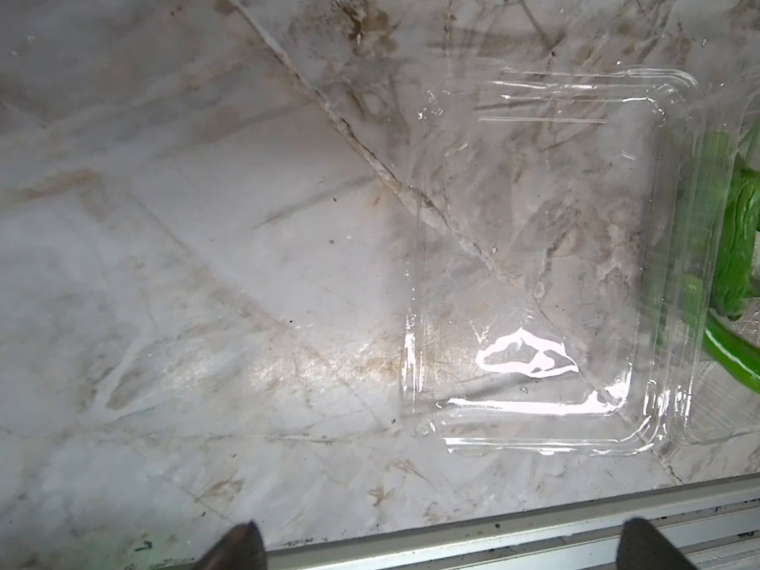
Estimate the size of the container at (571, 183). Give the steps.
Actual size ≈ 20.2 cm
Edges: (559, 450), (576, 75)
Apparent size = sqrt((576 - 559)^2 + (450 - 75)^2) = 375 px
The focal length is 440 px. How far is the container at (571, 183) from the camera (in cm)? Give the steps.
Distance from the camera = focal length * actual size / apparent size = 440 * 20.2 / 375 = 23.7 cm
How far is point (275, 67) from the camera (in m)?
0.18
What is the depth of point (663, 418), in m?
0.30
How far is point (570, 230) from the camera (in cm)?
24.2
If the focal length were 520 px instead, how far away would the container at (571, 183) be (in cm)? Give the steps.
Distance from the camera = focal length * actual size / apparent size = 520 * 20.2 / 375 = 28.0 cm
